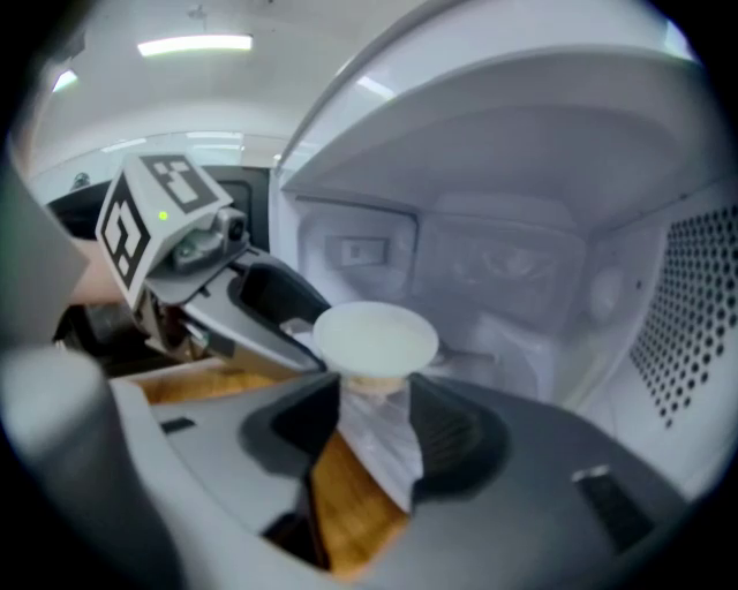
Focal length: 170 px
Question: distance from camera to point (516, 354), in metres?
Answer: roughly 0.19 m

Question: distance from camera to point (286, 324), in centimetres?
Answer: roughly 17 cm

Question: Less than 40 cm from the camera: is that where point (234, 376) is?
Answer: yes

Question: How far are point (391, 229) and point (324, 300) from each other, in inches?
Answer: roughly 8 in

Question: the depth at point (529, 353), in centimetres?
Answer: roughly 19 cm

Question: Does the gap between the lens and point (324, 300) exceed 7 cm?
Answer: yes

